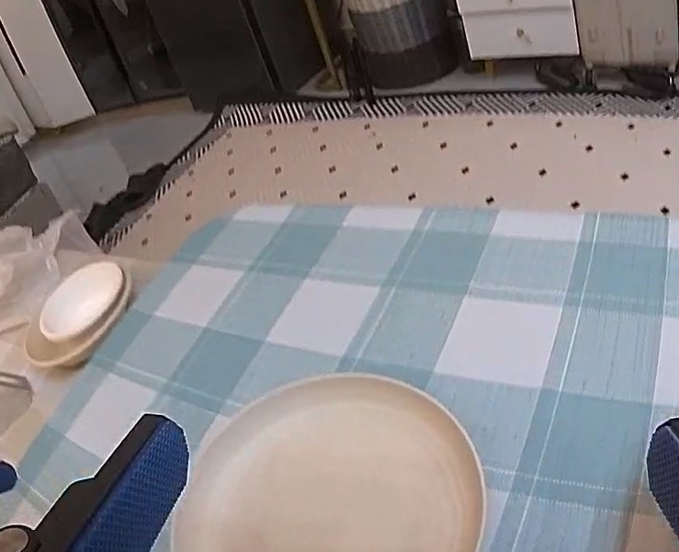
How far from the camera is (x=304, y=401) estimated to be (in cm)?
43.2

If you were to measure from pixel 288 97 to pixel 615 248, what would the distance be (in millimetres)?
2014

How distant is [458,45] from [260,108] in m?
0.883

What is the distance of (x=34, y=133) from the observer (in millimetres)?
3465

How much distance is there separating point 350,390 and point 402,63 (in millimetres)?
1749

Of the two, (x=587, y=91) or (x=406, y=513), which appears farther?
(x=587, y=91)

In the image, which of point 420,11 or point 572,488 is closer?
point 572,488

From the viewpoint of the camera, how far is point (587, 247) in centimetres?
46.6

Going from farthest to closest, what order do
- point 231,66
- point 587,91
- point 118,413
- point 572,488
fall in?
1. point 231,66
2. point 587,91
3. point 118,413
4. point 572,488

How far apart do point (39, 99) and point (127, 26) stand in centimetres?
109.1

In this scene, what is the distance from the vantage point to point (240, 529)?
14.81 inches

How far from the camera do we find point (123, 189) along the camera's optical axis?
2175 millimetres

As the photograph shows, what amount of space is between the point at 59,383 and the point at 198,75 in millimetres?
1998

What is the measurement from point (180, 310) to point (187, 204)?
1379 mm

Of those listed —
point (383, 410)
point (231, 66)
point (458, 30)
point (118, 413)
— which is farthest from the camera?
point (231, 66)

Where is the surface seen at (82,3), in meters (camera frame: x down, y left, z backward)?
(-1.423, 1.425, -2.546)

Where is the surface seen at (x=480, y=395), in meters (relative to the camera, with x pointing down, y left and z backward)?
(0.088, -0.102, -0.398)

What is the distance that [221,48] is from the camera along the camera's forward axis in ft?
7.302

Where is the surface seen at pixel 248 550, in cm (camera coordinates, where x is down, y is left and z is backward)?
(19.2, 6.9, -36.2)

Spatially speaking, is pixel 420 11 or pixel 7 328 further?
pixel 420 11

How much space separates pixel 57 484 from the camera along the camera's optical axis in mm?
461

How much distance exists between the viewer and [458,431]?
0.352 metres

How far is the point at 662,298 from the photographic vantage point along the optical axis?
1.311 feet
